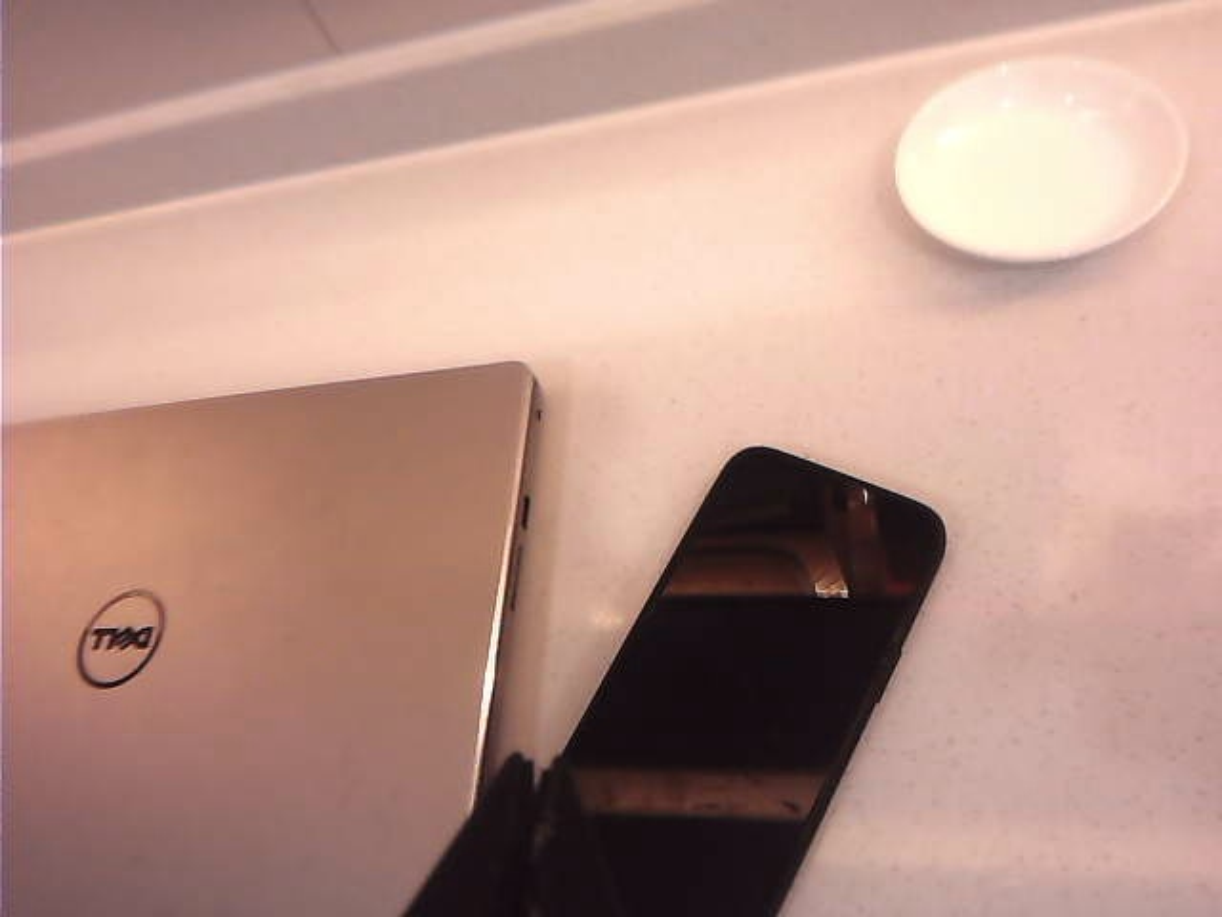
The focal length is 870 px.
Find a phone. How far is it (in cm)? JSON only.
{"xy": [764, 652], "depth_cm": 28.2}
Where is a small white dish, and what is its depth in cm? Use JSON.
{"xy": [1043, 153], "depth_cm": 34.9}
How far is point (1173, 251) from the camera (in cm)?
32.1
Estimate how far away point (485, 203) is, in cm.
44.2
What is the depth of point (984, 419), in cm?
31.0
